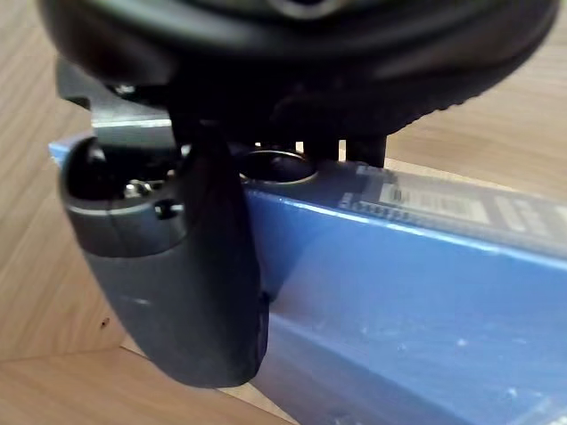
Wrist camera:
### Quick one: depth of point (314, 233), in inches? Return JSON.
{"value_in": 2.8}

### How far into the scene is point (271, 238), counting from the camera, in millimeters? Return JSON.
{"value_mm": 75}

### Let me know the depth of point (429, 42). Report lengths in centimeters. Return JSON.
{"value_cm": 4.2}

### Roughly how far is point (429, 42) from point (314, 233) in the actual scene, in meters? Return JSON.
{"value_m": 0.045}

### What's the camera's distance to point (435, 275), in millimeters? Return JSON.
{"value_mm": 64}

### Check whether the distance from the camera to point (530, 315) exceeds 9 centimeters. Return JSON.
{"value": false}

